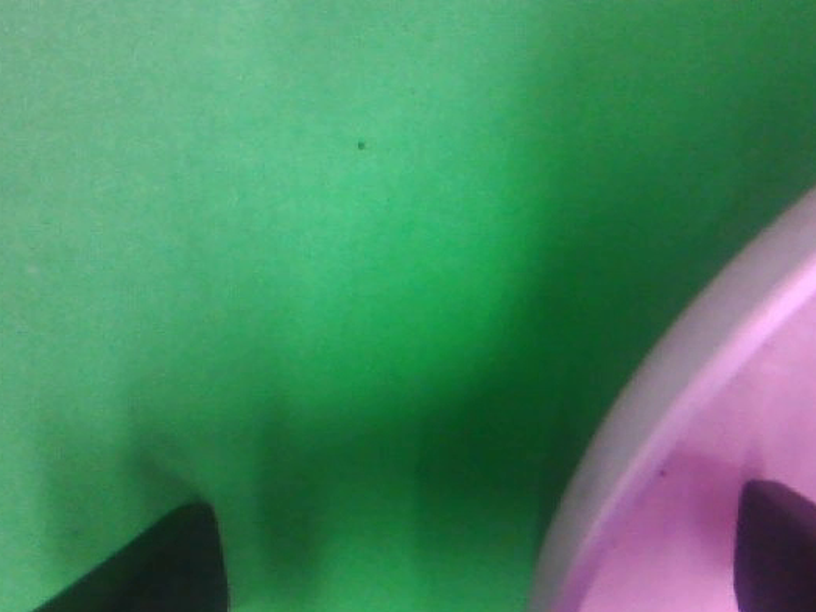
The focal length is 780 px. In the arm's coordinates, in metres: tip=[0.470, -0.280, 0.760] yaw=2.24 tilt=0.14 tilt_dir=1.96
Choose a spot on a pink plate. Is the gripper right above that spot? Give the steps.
Pink plate: pixel (776, 374)
Where the gripper would land: (463, 538)
Error right in the image ≈ 0.044 m
Error up in the image ≈ 0.029 m
Image right, in the arm's axes = (cos(yaw), sin(yaw)) = (cos(2.24), sin(2.24)) = (-0.620, 0.784)
Image up, in the arm's axes = (-sin(yaw), cos(yaw)) = (-0.784, -0.620)
Move = error right × image right + error up × image up = 0.044 × (-0.620, 0.784) + 0.029 × (-0.784, -0.620) = (-0.050, 0.017) m
Goal = tip + move = (0.470, -0.280) + (-0.050, 0.017) = (0.420, -0.263) m
Distance to move = √((-0.050)² + 0.017²) = 0.053 m
Lined up (within 0.02 m)? 0.053 ≥ 0.02, so no
